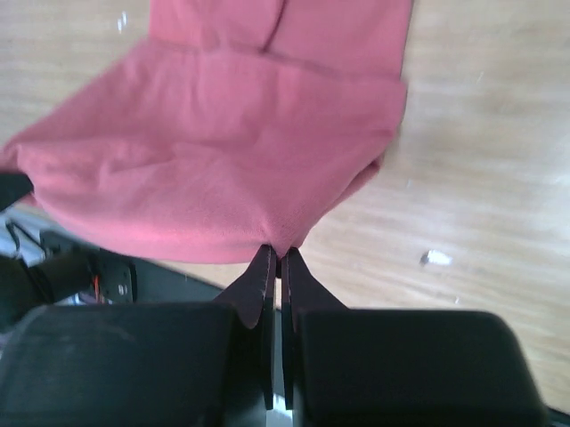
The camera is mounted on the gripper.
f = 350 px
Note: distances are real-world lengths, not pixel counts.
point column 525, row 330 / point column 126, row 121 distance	34.7 cm
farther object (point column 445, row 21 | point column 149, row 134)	point column 149, row 134
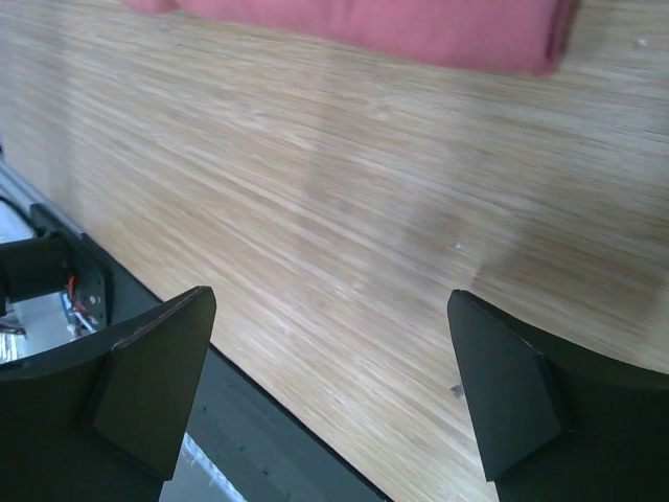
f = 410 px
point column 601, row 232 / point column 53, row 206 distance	53.5 cm
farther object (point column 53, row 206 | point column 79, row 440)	point column 53, row 206
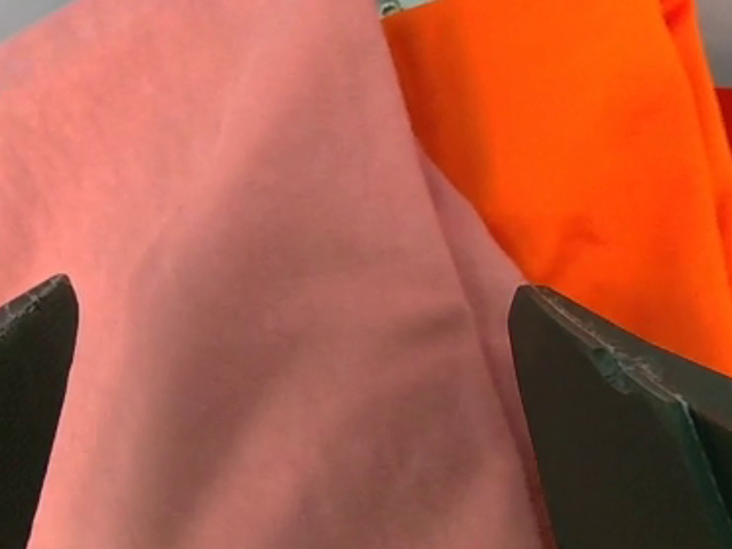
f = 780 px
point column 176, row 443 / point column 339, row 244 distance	5.4 cm
